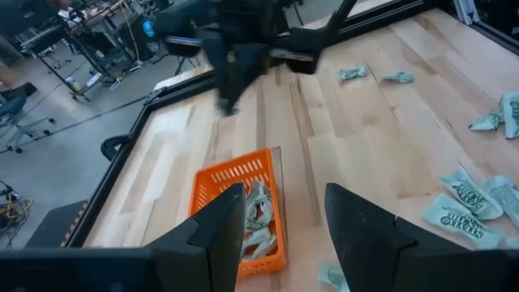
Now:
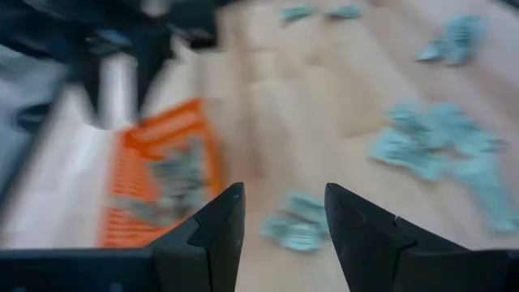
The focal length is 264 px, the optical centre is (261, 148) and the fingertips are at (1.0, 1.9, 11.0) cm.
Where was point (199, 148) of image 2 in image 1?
[263, 191]
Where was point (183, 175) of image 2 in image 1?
[248, 215]
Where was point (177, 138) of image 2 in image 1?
[244, 181]
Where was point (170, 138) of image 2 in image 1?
[237, 180]
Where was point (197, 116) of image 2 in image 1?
[263, 164]
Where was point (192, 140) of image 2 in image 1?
[258, 184]
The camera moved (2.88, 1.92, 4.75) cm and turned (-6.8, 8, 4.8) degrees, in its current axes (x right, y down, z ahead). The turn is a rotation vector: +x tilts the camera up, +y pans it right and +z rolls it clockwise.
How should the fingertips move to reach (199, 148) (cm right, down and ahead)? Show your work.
Match in image 1: (263, 191)
Lens distortion: small
Corrected for the turn = (263, 191) rotated by (6.8, -8, -4.8) degrees = (228, 161)
Parallax in x = 228 - 199 = 29 px
Pixels from centre = 228 - 261 = -33 px
Depth = (focal length · move right - pixels from centre · move ahead) / parallax = (264 · 2.88 - (-33) · 4.75) / 29 = (760.32 - (-156.75)) / 29 = 917.07 / 29 = 31.6 cm
Right of the camera = (x - centre x) · depth / focal length = (199 - 261) · 31.6 / 264 = -7.4 cm
Down from the camera = (y - centre y) · depth / focal length = (148 - 148) · 31.6 / 264 = 0.0 cm
From the fingertips = (right, down, depth) - fingertips = (-7.4, 0.0, 31.6) - (1.0, 1.9, 11.0) = (-8.4, -1.9, 20.6) cm
Would closing now pinch that exact spot? no
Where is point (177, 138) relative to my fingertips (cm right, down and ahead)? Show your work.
Match in image 1: (244, 181)
Lens distortion: small
Corrected for the turn = (244, 181) rotated by (6.8, -8, -4.8) degrees = (208, 153)
Parallax in x = 208 - 177 = 31 px
Pixels from centre = 208 - 261 = -53 px
Depth = (focal length · move right - pixels from centre · move ahead) / parallax = (264 · 2.88 - (-53) · 4.75) / 31 = (760.32 - (-251.75)) / 31 = 1012.07 / 31 = 32.6 cm
Right of the camera = (x - centre x) · depth / focal length = (177 - 261) · 32.6 / 264 = -10.4 cm
Down from the camera = (y - centre y) · depth / focal length = (138 - 148) · 32.6 / 264 = -1.2 cm
From the fingertips = (right, down, depth) - fingertips = (-10.4, -1.2, 32.6) - (1.0, 1.9, 11.0) = (-11.4, -3.1, 21.6) cm
Would closing now pinch that exact spot? no
